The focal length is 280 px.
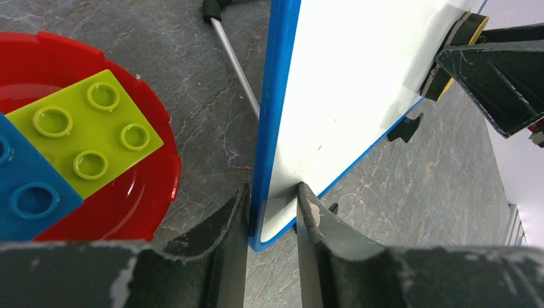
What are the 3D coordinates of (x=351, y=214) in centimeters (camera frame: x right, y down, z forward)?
(7.0, 5.3, 24.6)

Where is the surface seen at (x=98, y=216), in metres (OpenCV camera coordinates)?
(-0.069, 0.025, 0.112)

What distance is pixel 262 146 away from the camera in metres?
0.10

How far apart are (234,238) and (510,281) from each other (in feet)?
0.22

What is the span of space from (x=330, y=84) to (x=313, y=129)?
0.02 metres

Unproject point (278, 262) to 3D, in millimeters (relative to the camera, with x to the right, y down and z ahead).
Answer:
(5, 75, 194)

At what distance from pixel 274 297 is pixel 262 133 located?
0.459 ft

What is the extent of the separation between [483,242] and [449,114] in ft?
0.73

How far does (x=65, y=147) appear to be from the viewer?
0.281 feet

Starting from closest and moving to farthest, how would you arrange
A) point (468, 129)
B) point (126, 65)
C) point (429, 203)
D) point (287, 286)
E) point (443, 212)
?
point (126, 65), point (287, 286), point (429, 203), point (443, 212), point (468, 129)

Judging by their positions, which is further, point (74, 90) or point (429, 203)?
point (429, 203)

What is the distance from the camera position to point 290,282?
199 mm

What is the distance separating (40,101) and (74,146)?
0.02m

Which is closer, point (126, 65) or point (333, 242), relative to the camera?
point (333, 242)

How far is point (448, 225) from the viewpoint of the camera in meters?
0.37

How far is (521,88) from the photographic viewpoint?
18.7 centimetres

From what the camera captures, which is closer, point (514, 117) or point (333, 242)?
point (333, 242)

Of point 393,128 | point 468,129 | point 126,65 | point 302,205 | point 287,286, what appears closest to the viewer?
point 302,205

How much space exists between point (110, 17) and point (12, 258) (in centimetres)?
14.4

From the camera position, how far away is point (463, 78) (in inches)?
8.41

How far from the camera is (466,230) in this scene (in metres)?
0.41

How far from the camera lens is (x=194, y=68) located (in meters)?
0.17

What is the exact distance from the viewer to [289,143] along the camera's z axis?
110 mm
